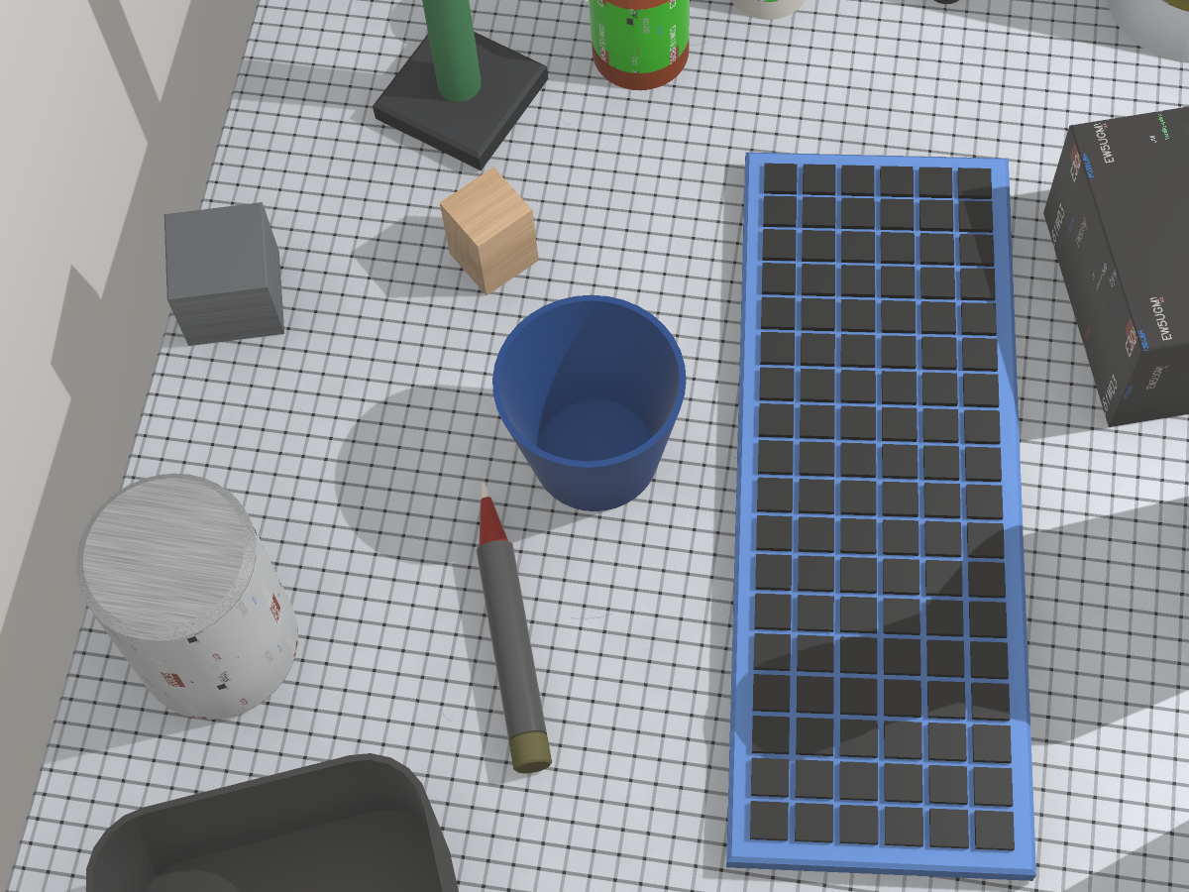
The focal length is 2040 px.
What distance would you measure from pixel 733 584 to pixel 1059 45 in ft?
1.131

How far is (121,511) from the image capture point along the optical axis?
2.758 ft

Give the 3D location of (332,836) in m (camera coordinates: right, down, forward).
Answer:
(-0.114, 0.169, 0.888)

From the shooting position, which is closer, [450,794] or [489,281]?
[450,794]

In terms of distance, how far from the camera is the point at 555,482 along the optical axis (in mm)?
917

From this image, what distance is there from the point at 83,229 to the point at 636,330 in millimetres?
304

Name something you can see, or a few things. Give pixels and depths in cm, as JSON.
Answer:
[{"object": "can", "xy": [188, 595], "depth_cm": 82.4}, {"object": "keyboard", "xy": [879, 524], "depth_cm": 92.9}]

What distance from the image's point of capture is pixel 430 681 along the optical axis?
920mm

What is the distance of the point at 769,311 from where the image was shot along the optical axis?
0.975 meters

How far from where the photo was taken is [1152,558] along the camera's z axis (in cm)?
93.2

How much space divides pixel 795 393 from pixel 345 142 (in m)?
0.272

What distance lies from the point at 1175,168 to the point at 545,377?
0.302m

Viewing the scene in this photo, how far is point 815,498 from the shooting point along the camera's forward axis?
933 mm

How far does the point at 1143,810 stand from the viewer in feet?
2.894

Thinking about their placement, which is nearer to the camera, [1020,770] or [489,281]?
[1020,770]

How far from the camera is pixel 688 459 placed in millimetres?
962

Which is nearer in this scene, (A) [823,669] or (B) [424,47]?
(A) [823,669]

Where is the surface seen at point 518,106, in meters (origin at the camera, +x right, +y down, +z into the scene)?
(-0.038, -0.172, 1.038)
